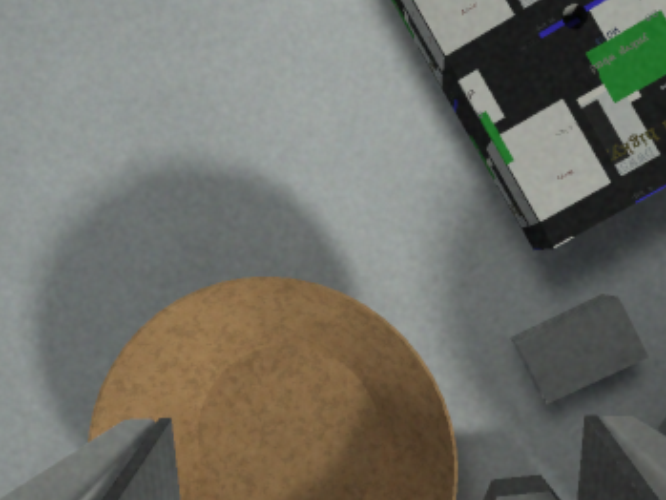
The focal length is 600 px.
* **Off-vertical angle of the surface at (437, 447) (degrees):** 38
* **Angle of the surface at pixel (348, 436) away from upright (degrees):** 90
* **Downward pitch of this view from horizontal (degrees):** 81
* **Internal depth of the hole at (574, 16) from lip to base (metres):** 0.009
